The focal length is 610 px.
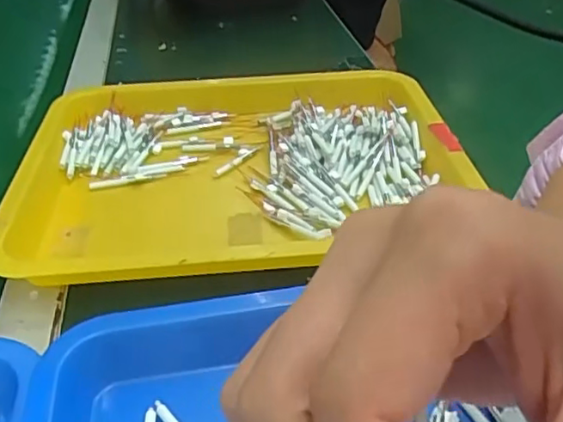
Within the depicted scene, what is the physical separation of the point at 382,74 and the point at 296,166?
157 millimetres

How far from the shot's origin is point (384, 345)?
11.0 cm

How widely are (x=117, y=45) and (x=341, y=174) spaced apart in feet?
1.328

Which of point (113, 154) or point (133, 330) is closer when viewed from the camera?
point (133, 330)

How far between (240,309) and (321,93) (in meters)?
0.295

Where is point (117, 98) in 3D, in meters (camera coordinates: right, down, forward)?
(-0.150, -0.103, 0.554)

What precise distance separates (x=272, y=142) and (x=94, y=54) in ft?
1.118

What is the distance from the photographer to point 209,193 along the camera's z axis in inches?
18.55

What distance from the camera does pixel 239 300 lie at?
1.115 ft

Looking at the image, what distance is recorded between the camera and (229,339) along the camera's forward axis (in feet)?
1.111

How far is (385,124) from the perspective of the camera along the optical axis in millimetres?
507

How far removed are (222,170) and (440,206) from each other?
384mm

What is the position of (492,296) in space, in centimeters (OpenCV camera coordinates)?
(3.8, 1.5, 11.2)

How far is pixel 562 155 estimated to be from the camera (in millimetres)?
313

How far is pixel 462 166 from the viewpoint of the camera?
46.3 centimetres

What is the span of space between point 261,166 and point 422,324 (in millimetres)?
392

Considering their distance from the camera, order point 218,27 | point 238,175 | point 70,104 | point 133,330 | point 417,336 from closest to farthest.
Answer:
point 417,336
point 133,330
point 238,175
point 70,104
point 218,27

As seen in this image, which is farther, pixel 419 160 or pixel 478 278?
pixel 419 160

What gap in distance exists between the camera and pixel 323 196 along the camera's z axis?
0.453m

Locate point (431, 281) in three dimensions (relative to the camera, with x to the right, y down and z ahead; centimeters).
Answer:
(2.7, 1.3, 11.2)

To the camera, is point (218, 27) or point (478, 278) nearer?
point (478, 278)

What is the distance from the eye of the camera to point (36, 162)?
0.482 meters

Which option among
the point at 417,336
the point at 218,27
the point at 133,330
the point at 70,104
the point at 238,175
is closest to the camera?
the point at 417,336
